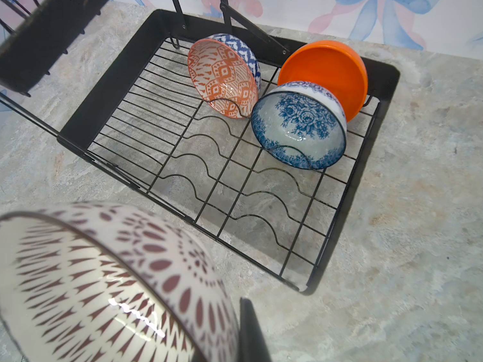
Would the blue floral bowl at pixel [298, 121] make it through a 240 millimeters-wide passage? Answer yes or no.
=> yes
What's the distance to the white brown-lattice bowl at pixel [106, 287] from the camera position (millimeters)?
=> ~125 millimeters
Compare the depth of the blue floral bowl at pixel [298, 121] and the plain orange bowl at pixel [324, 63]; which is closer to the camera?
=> the plain orange bowl
